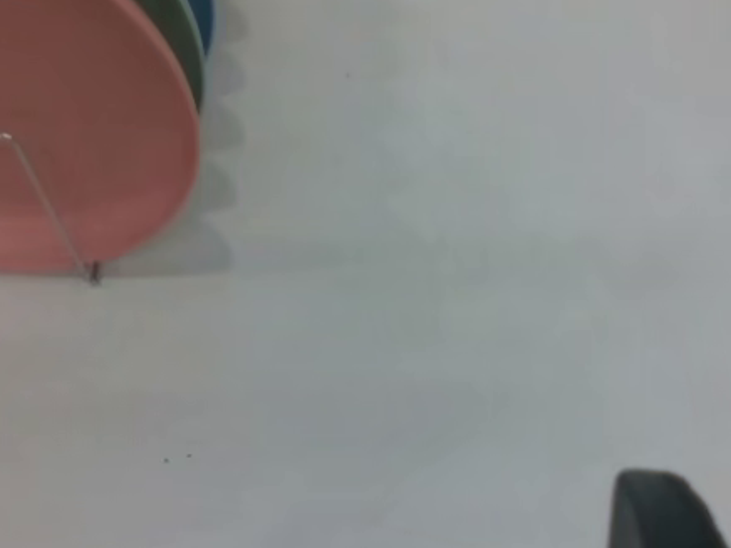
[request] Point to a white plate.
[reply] not in this picture
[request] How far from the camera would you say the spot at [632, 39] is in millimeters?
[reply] 588 mm
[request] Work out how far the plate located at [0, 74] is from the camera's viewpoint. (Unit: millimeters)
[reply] 412 mm
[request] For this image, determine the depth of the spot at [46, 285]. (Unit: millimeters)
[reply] 479 mm
